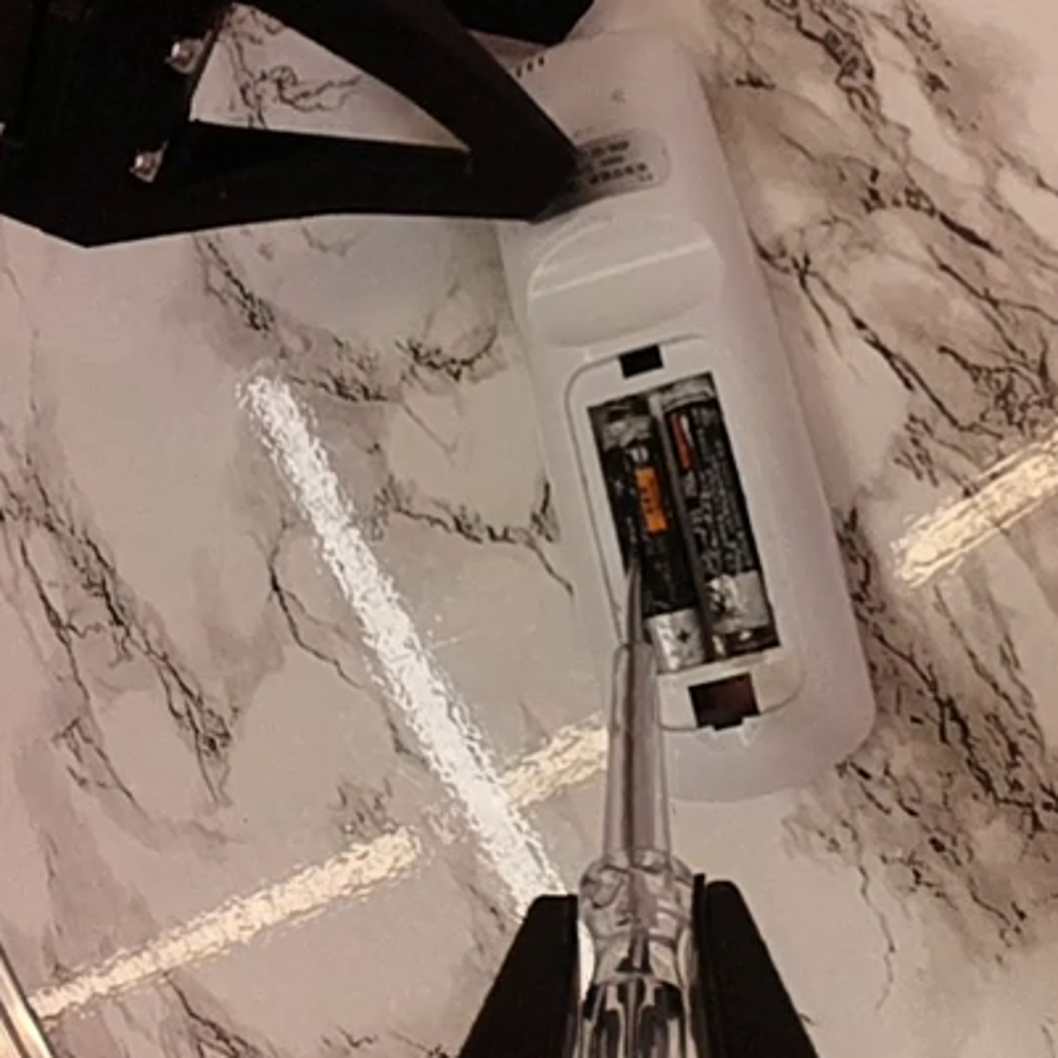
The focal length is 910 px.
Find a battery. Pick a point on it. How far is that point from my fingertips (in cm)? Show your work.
Where the fingertips would meet: pixel (630, 923), depth ≈ 9.4 cm
Battery: pixel (692, 415), depth ≈ 14.5 cm
Forward = object depth − fingertip depth = 14.5 − 9.4 = 5.1 cm
Right of the fingertips ≈ 1.1 cm
Down from the fingertips ≈ -6.0 cm
Straight-line distance = √(forward² + right² + down²) = √(5.1² + 1.1² + (-6.0)²) = 8.0 cm
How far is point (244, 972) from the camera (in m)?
0.18
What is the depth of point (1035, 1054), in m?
0.14
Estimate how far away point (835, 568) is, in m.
0.14
